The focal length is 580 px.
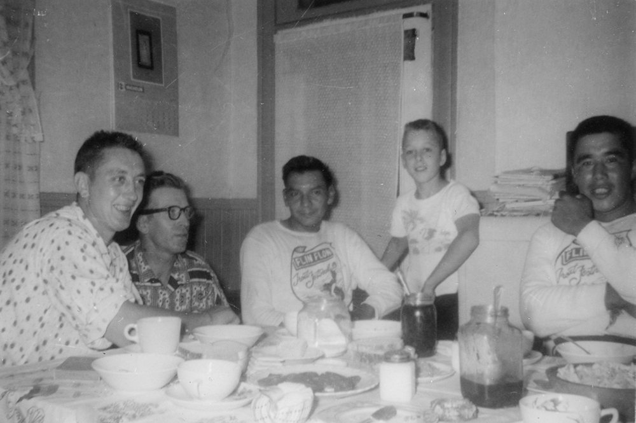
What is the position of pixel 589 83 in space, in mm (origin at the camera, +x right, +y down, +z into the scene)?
(1179, -556, 2535)

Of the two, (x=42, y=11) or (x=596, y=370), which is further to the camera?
(x=42, y=11)

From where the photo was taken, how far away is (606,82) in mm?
2488

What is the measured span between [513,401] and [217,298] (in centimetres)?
171

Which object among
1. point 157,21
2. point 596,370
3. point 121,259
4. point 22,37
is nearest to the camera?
point 596,370

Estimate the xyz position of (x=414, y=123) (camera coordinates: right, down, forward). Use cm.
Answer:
(45, -41, 272)

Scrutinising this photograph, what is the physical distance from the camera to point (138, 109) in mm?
3082

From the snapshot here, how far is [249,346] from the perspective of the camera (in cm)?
138

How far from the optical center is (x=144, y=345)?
130 centimetres

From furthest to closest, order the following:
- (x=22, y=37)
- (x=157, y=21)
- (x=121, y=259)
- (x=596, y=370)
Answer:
1. (x=157, y=21)
2. (x=22, y=37)
3. (x=121, y=259)
4. (x=596, y=370)

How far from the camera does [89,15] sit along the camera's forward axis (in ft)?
9.20

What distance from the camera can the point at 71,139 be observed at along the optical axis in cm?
271

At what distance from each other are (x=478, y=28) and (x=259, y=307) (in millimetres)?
1679

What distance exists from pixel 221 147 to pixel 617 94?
7.20 ft

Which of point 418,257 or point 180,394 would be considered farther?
point 418,257

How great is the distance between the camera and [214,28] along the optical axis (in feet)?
11.6

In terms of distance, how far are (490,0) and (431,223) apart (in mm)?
1094

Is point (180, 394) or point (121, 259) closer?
point (180, 394)

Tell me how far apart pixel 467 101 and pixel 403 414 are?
7.10ft

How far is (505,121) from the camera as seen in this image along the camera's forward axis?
2.75 metres

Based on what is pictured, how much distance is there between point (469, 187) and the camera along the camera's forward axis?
9.36 feet

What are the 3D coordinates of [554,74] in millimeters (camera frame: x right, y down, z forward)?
(1066, -618, 2625)

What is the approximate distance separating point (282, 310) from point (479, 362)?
1534 mm
